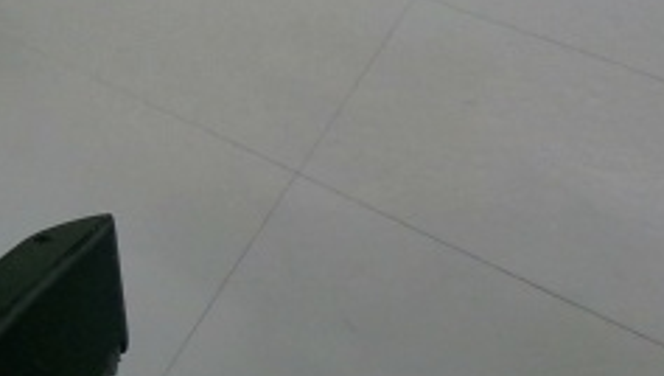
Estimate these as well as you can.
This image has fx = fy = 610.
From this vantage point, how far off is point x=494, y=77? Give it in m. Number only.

0.23

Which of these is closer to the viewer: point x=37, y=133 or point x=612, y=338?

point x=612, y=338

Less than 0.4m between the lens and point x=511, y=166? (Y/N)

Y

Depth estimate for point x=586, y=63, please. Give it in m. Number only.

0.22

